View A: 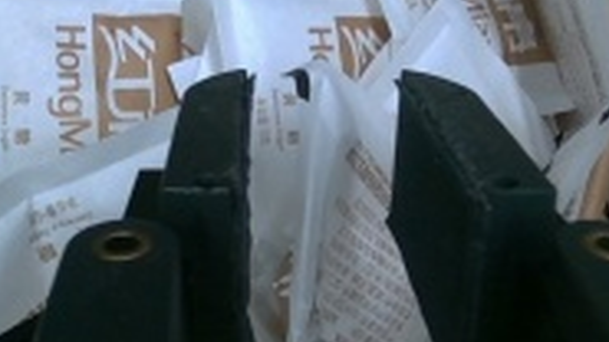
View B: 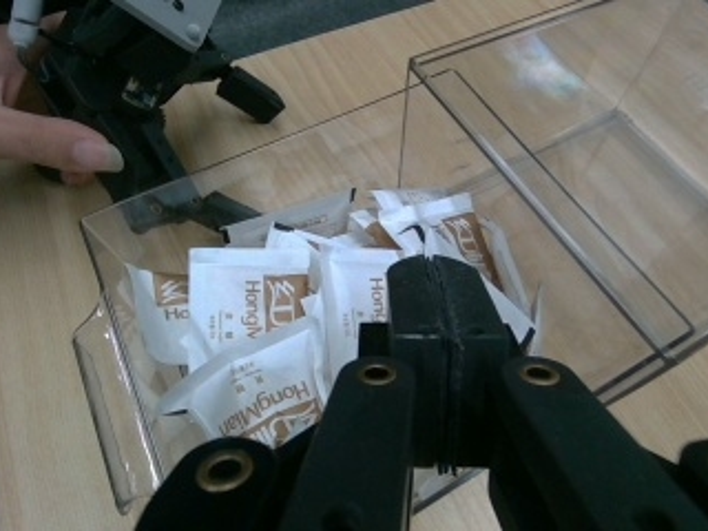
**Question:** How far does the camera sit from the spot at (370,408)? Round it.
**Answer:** about 7 centimeters

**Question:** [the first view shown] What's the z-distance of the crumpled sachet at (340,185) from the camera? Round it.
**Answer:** about 12 centimeters

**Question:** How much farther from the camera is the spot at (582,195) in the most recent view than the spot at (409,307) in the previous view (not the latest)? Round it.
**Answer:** 17 centimeters

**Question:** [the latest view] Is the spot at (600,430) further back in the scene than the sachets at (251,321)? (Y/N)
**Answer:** N

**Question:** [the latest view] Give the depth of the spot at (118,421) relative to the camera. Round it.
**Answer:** about 15 centimeters

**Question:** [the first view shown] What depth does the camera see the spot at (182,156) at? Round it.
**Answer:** about 8 centimeters

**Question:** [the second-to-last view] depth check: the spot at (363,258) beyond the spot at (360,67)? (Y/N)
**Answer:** N

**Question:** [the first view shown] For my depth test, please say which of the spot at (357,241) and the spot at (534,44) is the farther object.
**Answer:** the spot at (534,44)

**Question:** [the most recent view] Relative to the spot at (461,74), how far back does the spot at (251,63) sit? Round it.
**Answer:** about 15 centimeters

